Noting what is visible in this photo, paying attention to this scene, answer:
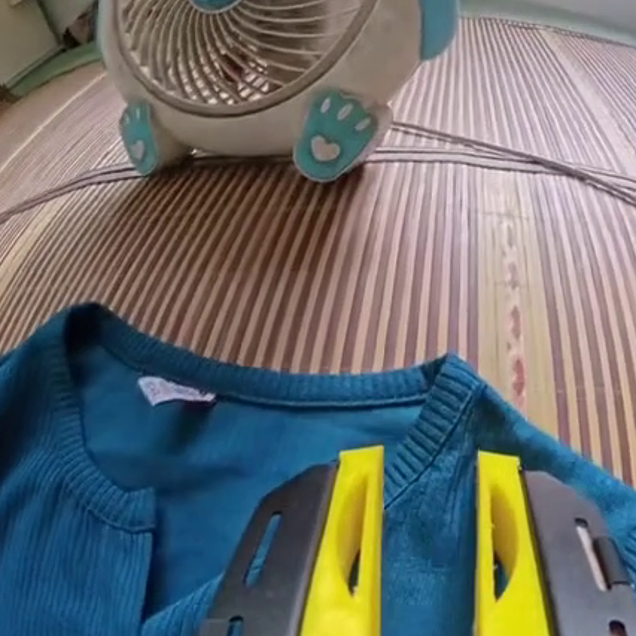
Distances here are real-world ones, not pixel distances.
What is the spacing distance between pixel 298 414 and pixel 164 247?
0.18 m

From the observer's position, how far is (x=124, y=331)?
239 mm

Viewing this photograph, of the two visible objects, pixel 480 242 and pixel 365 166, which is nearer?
pixel 480 242

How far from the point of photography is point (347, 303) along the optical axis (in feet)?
0.78

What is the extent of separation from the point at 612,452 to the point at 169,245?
30.2cm

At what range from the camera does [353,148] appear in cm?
28.0

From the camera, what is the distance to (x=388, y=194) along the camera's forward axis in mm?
297

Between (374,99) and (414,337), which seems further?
(374,99)

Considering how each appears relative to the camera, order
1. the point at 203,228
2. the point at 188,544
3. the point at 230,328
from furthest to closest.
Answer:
the point at 203,228 → the point at 230,328 → the point at 188,544

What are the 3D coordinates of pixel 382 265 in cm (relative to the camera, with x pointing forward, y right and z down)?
(25.1, 3.6, -3.1)

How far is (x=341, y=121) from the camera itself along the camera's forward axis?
0.27 m

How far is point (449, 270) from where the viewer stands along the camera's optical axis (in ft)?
0.79

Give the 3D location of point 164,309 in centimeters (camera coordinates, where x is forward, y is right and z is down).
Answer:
(26.2, -9.4, -1.0)

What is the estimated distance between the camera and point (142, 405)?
21.0 cm

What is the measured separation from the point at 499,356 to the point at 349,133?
17.6cm

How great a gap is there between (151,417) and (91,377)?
0.06 m

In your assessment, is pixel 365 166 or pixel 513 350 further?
pixel 365 166

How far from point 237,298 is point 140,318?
0.06 meters

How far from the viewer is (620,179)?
0.29 metres

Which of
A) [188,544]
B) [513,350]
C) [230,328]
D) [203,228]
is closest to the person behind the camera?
[188,544]

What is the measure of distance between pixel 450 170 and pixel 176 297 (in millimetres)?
209

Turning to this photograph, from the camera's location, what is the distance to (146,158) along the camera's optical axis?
1.114 feet

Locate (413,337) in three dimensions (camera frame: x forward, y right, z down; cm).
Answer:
(21.3, 4.8, 0.9)
